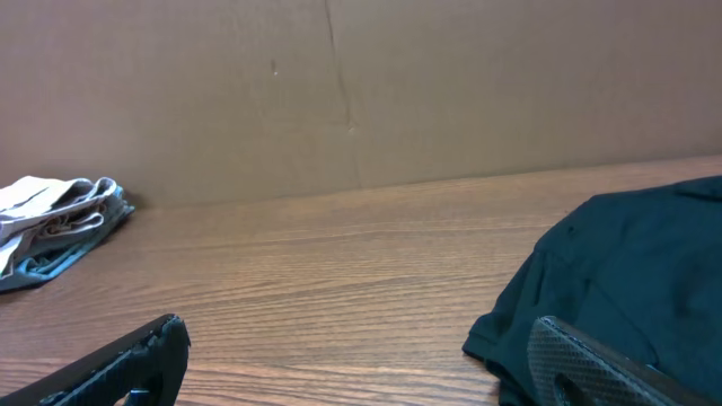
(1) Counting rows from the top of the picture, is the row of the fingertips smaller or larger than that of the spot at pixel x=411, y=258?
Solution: Larger
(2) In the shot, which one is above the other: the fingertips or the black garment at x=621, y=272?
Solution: The black garment at x=621, y=272
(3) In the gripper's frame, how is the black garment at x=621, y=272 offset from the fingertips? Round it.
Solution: 9 inches right, 5 inches down and 8 inches forward
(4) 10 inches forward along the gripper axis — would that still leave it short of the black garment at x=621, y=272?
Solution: No
